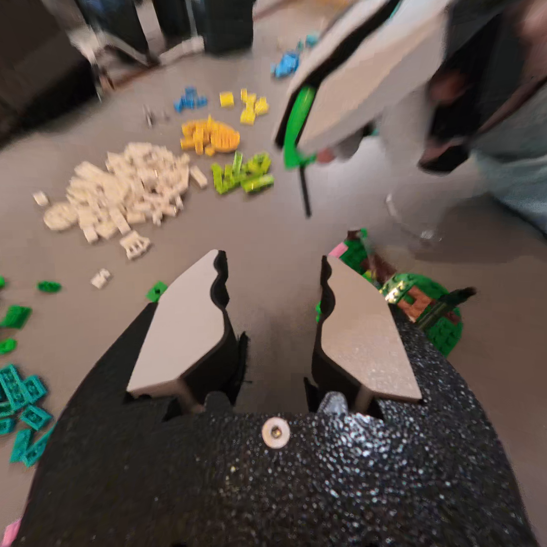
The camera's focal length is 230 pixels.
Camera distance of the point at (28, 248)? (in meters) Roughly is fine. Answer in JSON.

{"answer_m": 0.20}

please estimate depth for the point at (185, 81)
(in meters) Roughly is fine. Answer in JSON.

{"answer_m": 0.31}

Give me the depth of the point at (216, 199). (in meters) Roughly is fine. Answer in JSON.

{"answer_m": 0.23}

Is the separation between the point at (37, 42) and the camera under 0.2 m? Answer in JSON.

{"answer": false}

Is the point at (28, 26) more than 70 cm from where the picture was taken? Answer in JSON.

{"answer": false}

